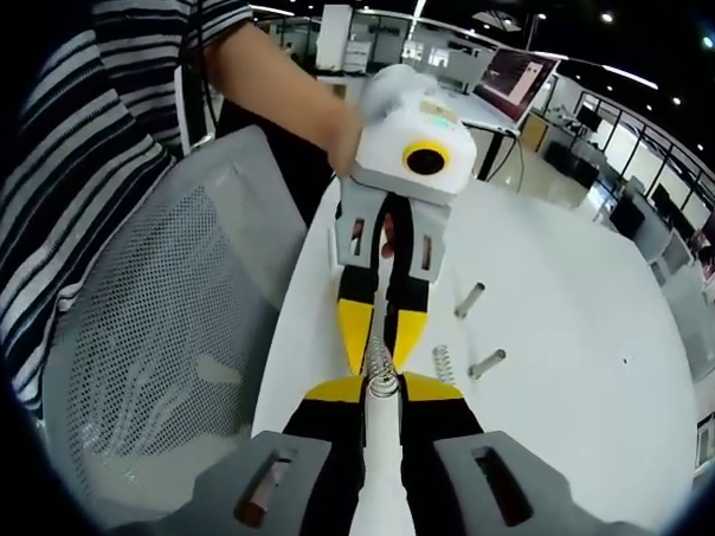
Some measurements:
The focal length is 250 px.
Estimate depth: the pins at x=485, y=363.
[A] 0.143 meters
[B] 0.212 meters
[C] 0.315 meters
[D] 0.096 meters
B
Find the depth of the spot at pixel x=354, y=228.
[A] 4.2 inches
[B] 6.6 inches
B
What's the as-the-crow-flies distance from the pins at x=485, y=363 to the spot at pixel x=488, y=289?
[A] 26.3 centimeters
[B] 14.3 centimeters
B
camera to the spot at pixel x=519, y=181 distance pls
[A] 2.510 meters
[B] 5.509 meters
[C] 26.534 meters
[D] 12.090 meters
A
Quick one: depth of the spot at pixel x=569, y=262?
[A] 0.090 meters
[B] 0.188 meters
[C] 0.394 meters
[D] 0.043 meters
C
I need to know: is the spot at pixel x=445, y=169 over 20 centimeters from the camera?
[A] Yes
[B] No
B
